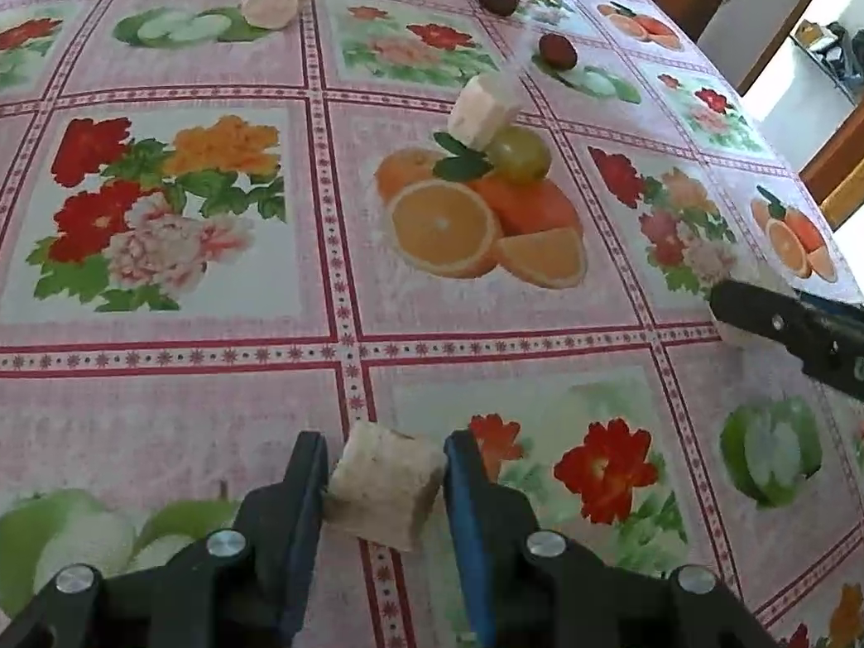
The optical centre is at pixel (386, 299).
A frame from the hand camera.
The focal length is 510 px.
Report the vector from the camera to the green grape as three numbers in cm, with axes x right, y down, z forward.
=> (5.6, -6.7, 19.7)
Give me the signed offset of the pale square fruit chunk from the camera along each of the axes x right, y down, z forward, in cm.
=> (0.1, 4.0, 10.5)
